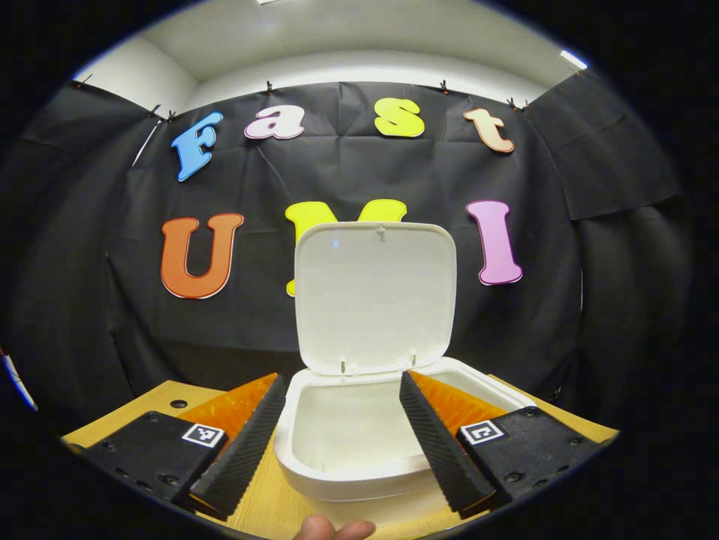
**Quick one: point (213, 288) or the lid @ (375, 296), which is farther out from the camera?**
Point (213, 288)

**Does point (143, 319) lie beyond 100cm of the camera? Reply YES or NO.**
NO

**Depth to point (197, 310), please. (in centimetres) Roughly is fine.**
53cm

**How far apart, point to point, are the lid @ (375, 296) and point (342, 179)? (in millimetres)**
507mm

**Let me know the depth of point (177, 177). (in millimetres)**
577mm

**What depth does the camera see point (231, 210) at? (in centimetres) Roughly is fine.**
60cm

